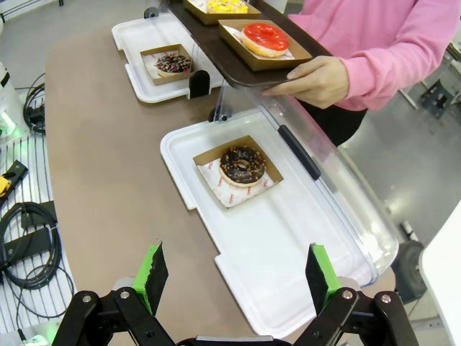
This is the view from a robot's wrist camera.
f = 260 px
In image coordinates where y increases downward, which object has the smaller y value: the chocolate donut at pixel (x=242, y=167) or the red glazed donut at pixel (x=263, y=39)? Format: JSON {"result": "the red glazed donut"}
For a loop over y counting up from 0 in top-left-origin pixel coordinates, which is reached first, the chocolate donut at pixel (x=242, y=167) or the red glazed donut at pixel (x=263, y=39)? Format: JSON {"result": "the red glazed donut"}
